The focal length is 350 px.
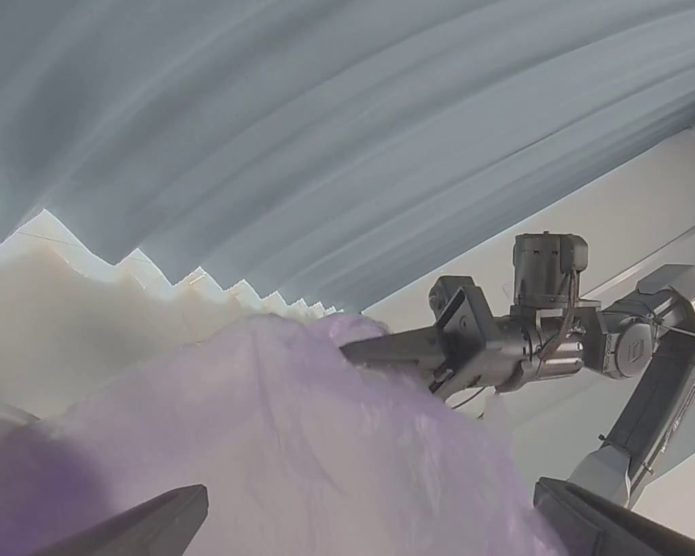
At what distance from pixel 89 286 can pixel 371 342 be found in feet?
1.993

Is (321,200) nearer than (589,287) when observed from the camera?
Yes

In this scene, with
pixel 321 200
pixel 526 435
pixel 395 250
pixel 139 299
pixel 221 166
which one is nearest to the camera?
pixel 221 166

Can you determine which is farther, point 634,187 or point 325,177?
point 634,187

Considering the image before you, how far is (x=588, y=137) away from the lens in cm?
109.0

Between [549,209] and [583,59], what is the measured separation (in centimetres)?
136.8

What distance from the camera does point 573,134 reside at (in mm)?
1021

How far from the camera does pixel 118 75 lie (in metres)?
0.322

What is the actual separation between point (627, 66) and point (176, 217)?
118.0 centimetres

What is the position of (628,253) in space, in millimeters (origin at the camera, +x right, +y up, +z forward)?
(1620, 176, 1693)

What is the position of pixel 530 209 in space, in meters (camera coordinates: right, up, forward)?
(0.964, 0.381, 1.719)

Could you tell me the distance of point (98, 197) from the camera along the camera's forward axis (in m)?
0.498

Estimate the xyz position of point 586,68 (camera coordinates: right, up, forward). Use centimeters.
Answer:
(57.3, 52.9, 69.0)

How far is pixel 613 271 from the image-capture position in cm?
172.1

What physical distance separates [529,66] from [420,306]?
1.622m

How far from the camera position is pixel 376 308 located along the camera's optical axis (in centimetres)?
221.2

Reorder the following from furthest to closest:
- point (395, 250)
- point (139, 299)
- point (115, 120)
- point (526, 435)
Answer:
point (526, 435)
point (395, 250)
point (139, 299)
point (115, 120)

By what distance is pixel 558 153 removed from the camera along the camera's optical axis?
1122mm

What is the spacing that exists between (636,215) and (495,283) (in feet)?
3.167

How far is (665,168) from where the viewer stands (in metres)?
1.643

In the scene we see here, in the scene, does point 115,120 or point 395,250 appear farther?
point 395,250

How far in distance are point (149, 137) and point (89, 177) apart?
4.66 inches

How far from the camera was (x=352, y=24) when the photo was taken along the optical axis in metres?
0.441
